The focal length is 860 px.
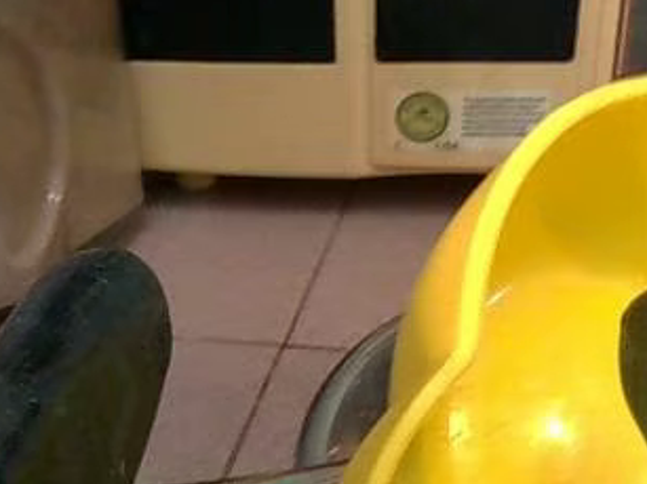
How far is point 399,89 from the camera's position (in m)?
0.311

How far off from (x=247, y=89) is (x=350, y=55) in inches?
1.60

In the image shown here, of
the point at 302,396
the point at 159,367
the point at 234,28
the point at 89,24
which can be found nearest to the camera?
the point at 159,367

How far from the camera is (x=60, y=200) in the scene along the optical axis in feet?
0.882

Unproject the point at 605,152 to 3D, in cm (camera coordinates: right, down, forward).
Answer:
(4.8, -1.5, 14.4)

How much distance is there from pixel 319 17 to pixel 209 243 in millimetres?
92

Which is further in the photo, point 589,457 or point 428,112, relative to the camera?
point 428,112

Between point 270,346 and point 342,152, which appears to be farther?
point 342,152

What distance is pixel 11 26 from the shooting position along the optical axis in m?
0.241

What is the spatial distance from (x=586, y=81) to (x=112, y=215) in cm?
17.6

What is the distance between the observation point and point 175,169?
0.338 meters

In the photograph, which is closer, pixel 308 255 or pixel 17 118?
pixel 17 118

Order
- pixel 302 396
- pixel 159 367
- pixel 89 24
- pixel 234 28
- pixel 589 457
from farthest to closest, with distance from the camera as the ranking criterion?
pixel 234 28, pixel 89 24, pixel 302 396, pixel 589 457, pixel 159 367

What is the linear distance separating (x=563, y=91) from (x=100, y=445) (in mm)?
261

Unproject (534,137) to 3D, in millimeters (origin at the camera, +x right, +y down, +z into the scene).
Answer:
(32, -16, 129)

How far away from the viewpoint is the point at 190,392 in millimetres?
235

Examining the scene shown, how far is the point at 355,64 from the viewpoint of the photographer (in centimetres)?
30.9

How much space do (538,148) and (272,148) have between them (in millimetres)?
206

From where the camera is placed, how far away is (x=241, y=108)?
322mm

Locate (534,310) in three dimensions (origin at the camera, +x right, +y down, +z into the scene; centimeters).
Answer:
(3.9, 1.3, 15.6)

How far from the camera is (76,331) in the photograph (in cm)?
8.3

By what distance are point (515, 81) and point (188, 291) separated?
0.138m

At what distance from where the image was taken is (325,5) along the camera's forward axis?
302mm
